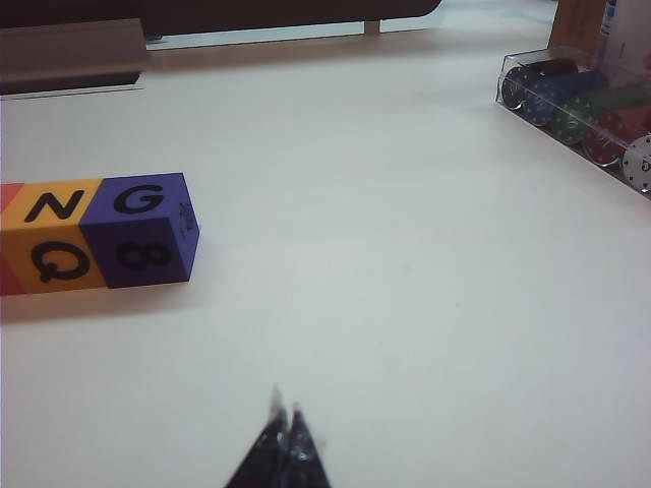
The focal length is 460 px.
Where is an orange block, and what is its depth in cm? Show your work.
Position in the image: (51, 232)
Edge pixels: (49, 183), (53, 291)
Size in pixels = sqrt((53 - 49)**2 + (291 - 183)**2) = 108 px
Physical size ~ 6.8 cm
Depth = focal length * physical size / size in pixels = 460 * 6.8 / 108 = 29.0 cm
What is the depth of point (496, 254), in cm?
30.3
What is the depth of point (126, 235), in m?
0.269
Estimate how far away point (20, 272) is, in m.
0.282
